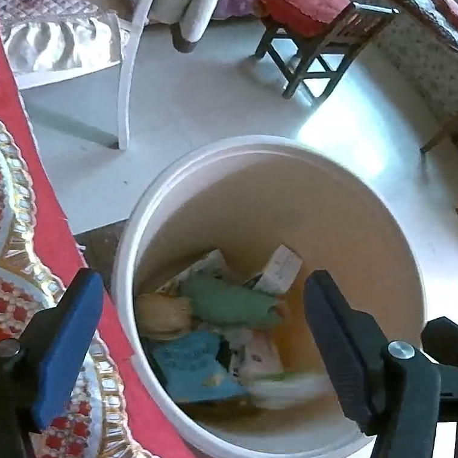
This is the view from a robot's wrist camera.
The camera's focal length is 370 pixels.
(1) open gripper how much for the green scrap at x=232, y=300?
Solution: 5.5 centimetres
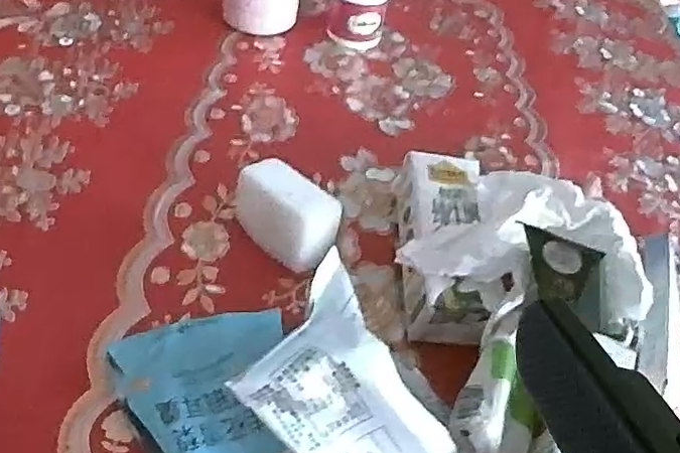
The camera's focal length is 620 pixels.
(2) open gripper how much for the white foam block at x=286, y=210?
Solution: 6.4 centimetres
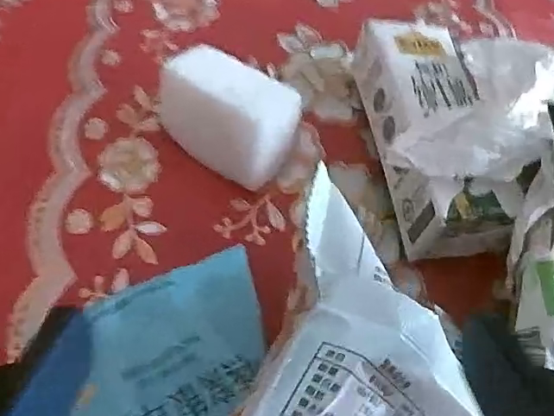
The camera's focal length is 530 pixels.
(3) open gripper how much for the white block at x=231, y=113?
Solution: 6.3 centimetres
